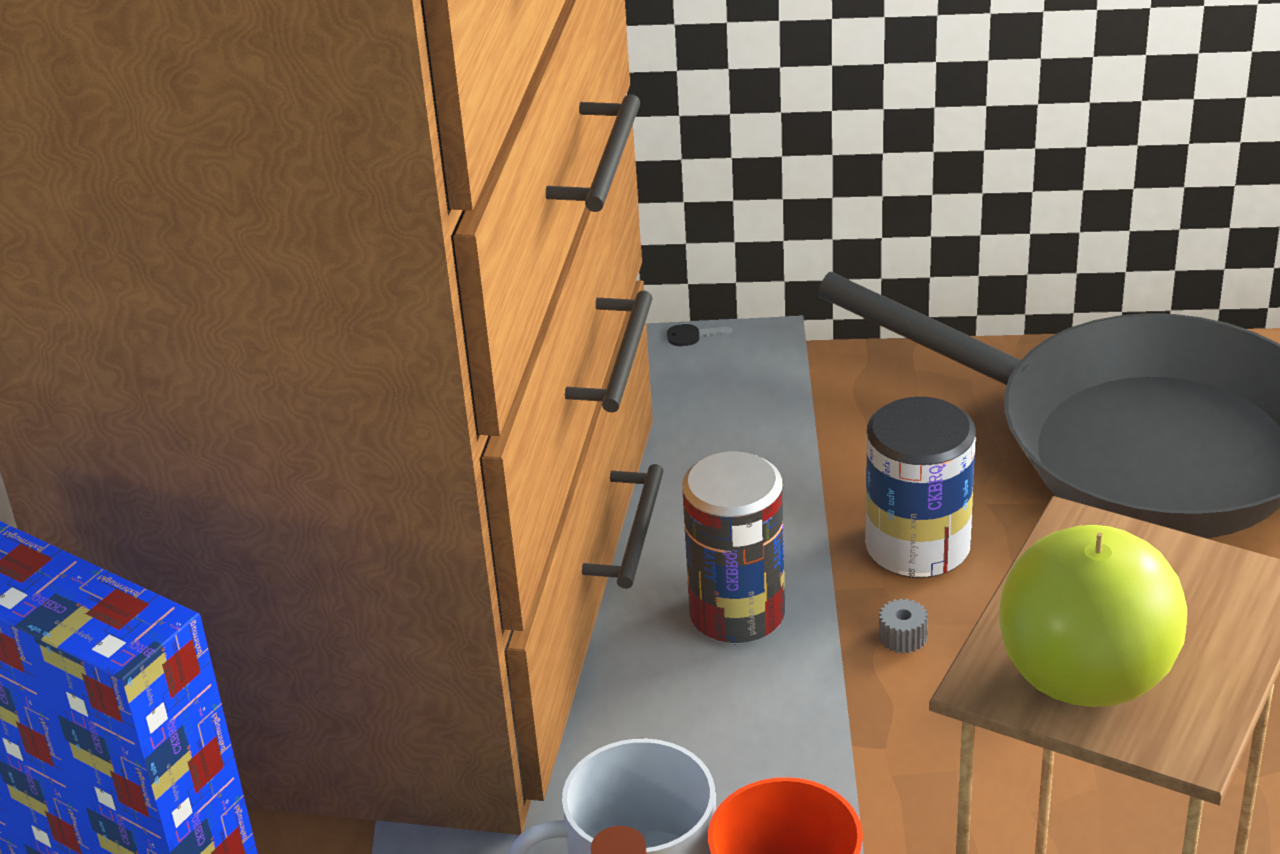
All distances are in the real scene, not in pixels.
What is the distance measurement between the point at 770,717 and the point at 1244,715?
0.498 m

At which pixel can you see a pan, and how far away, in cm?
[1129, 410], 169.1 cm

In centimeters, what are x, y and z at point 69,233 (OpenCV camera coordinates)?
(-29.8, -10.1, 116.1)

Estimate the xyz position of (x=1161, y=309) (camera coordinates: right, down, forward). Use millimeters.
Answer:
(470, -106, 2006)

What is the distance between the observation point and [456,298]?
1152 mm

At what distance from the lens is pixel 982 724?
101.4cm

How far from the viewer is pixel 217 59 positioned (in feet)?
3.538

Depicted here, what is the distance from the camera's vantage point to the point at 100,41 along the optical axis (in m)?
1.084

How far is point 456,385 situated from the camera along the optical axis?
117.7cm

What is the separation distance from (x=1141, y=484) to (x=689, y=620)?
1.160 feet

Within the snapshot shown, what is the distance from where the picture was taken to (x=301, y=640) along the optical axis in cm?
131.9

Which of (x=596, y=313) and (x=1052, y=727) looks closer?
(x=1052, y=727)

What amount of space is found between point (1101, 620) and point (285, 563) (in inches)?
20.26

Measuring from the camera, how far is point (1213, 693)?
101.4 centimetres

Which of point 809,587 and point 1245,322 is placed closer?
point 809,587

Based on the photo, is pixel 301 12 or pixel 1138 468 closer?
pixel 301 12

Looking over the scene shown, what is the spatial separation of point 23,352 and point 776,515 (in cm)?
50.2

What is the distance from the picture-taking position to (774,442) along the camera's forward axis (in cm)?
168.9
